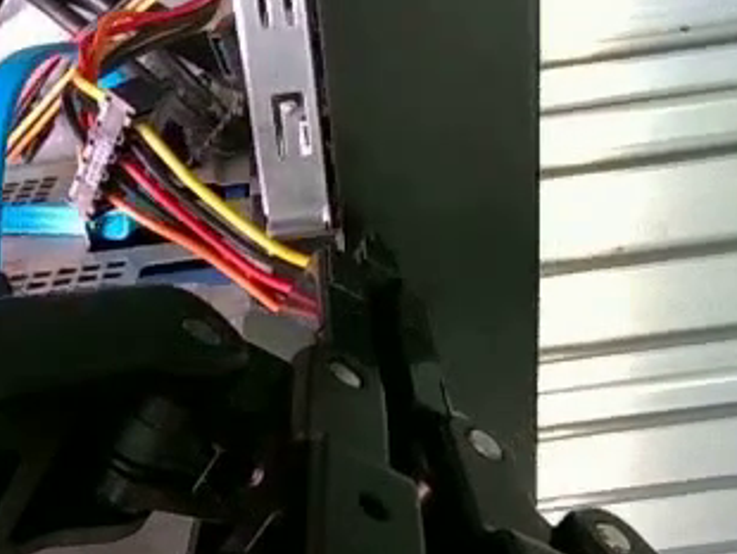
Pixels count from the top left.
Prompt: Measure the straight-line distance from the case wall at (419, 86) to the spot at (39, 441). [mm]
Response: 96 mm

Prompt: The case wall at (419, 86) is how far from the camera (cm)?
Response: 16.5 cm

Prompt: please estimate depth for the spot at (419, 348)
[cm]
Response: 15.0 cm

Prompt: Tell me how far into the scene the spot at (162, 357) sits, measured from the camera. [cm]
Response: 10.4 cm

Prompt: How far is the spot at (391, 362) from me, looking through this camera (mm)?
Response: 146 mm

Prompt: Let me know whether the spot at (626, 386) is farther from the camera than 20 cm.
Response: Yes

